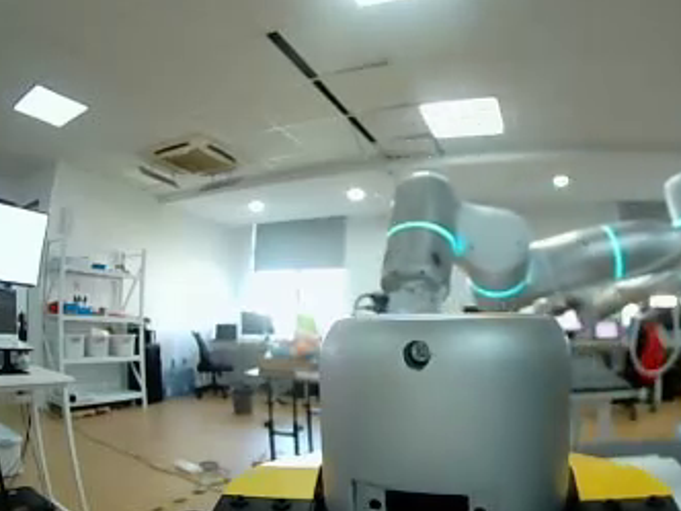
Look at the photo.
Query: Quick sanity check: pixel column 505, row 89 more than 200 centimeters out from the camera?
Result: yes
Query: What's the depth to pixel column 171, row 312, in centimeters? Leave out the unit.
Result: 527.6
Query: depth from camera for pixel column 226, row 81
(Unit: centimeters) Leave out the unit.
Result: 288.1
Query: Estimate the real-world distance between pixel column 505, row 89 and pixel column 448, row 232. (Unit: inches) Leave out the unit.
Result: 105.9
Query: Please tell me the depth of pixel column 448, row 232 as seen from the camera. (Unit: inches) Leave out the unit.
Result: 23.1
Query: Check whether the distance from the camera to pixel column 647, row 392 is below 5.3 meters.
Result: yes
